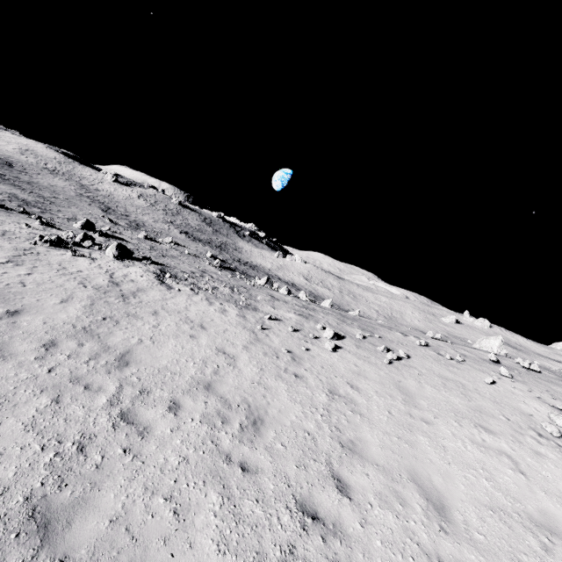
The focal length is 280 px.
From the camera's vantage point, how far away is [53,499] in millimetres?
4262

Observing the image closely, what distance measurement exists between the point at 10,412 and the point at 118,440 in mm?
2102

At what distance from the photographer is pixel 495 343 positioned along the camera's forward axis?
2991 centimetres

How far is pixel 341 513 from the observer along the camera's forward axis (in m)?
5.26

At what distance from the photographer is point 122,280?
49.7 ft

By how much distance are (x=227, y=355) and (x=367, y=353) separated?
266 inches

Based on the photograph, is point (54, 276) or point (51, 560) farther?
point (54, 276)

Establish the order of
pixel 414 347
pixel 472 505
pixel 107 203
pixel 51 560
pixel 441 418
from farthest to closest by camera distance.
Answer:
pixel 107 203 > pixel 414 347 > pixel 441 418 > pixel 472 505 > pixel 51 560

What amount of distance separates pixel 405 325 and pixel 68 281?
63.3 meters

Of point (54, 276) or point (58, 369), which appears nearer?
point (58, 369)

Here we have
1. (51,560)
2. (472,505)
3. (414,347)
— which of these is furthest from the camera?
(414,347)

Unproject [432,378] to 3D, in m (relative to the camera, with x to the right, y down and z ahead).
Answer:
(6.36, 4.07, 11.80)

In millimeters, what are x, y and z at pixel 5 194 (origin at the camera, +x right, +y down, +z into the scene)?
(-33432, -10504, 34125)

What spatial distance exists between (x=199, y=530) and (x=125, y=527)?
1101 millimetres

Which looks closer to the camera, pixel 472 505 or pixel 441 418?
pixel 472 505

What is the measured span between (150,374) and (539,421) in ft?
42.7

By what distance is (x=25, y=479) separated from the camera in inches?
173

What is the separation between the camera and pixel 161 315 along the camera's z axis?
1176 centimetres

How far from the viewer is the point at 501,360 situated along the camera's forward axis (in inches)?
631

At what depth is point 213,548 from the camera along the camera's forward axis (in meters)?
4.22

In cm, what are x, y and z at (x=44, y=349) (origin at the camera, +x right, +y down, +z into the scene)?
(-632, 184, 750)

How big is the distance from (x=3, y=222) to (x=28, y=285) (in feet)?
51.5

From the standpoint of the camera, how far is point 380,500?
574 cm
